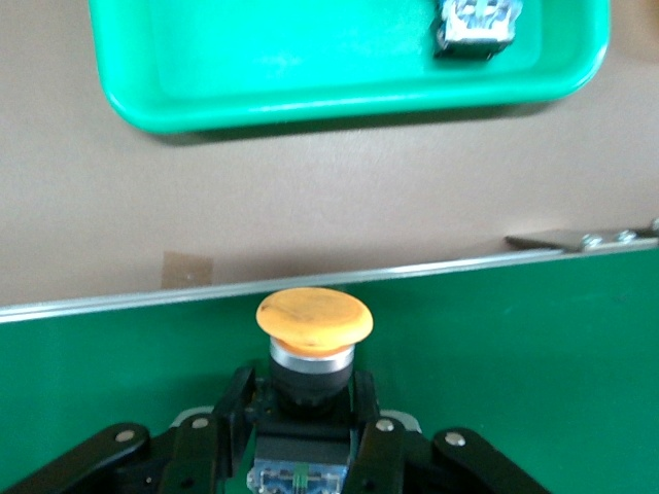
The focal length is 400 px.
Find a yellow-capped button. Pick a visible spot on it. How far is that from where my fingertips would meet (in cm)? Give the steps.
Where the fingertips would meet: at (306, 393), depth ≈ 16.4 cm
Yellow-capped button: at (312, 321), depth ≈ 12.9 cm
Forward = object depth - fingertip depth = 12.9 - 16.4 = -3.5 cm
Right of the fingertips ≈ 0.4 cm
Down from the fingertips ≈ -3.6 cm
Distance = √(forward² + right² + down²) = √((-3.5)² + 0.4² + (-3.6)²) = 5.0 cm
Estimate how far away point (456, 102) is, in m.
0.200
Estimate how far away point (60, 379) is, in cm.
16.7
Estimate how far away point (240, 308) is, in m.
0.163
